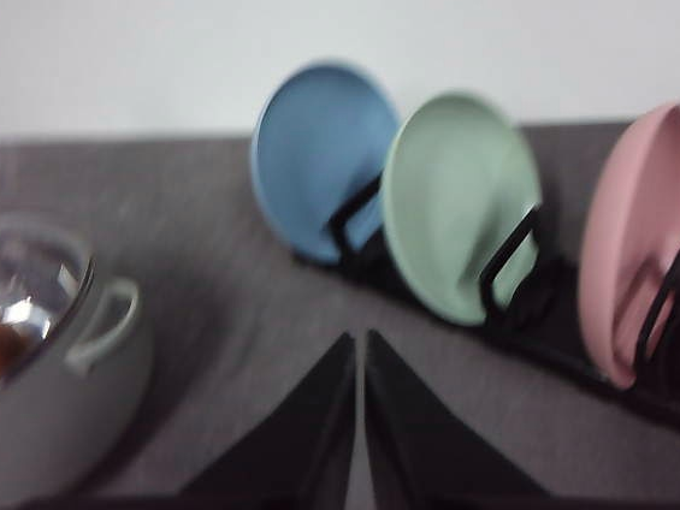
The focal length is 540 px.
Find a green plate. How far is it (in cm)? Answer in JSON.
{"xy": [461, 184], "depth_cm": 48.9}
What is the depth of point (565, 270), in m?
0.51
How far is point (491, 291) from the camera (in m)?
0.44
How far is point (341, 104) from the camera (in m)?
0.56
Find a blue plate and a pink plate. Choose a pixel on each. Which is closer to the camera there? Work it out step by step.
Blue plate: at (327, 125), depth ≈ 55.5 cm
Pink plate: at (645, 248), depth ≈ 44.5 cm
Depths: 44.5 < 55.5
Answer: pink plate
